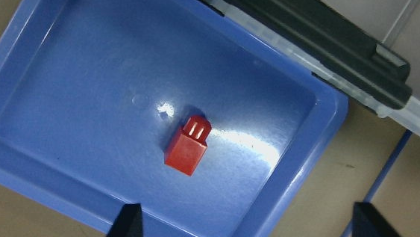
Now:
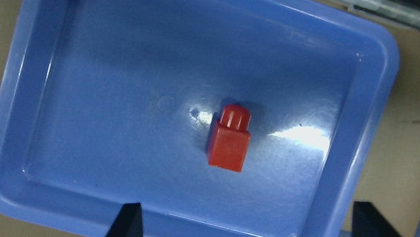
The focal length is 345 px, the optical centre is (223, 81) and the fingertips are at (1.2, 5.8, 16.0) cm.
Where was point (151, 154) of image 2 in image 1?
[115, 142]
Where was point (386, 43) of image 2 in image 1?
[339, 97]
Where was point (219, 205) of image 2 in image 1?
[164, 200]
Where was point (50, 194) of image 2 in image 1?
[14, 157]
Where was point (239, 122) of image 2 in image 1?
[199, 133]
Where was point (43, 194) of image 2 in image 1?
[8, 157]
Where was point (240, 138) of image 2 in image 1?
[197, 147]
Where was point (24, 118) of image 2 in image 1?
[7, 83]
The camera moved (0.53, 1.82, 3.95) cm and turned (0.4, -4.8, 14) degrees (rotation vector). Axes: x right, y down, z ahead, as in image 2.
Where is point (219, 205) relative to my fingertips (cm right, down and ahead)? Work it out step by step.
Match in image 1: (164, 200)
Lens distortion: small
With the camera's turn undone = (164, 200) rotated by (-0.4, 4.8, -14) degrees = (224, 209)
Parallax in x = 224 - 219 = 5 px, too small to triangulate
Depth by eye: about 35.2 cm
Right of the camera = (x - centre x) * depth / focal length = (219 - 223) * 35.2 / 345 = -0.4 cm
Down from the camera = (y - centre y) * depth / focal length = (205 - 81) * 35.2 / 345 = 12.7 cm
Offset = (right, down, depth) - fingertips = (-0.4, 12.7, 35.2) - (1.2, 5.8, 16.0) = (-1.6, 6.9, 19.2) cm
Between the fingers? no
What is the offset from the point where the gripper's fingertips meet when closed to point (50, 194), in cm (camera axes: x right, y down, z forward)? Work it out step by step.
Match in image 1: (14, 157)
Lens distortion: small
With the camera's turn undone = (14, 157) rotated by (-0.4, 4.8, -14) degrees = (74, 199)
Parallax in x = 74 - 50 = 24 px
Pixels from centre = 74 - 223 = -149 px
Depth = (focal length * move right - pixels from centre * move ahead) / parallax = (345 * 0.53 - (-149) * 3.95) / 24 = (182.85 - (-588.55)) / 24 = 771.4 / 24 = 32.1 cm
Right of the camera = (x - centre x) * depth / focal length = (50 - 223) * 32.1 / 345 = -16.1 cm
Down from the camera = (y - centre y) * depth / focal length = (194 - 81) * 32.1 / 345 = 10.5 cm
Offset = (right, down, depth) - fingertips = (-16.1, 10.5, 32.1) - (1.2, 5.8, 16.0) = (-17.3, 4.7, 16.1) cm
Between the fingers? no
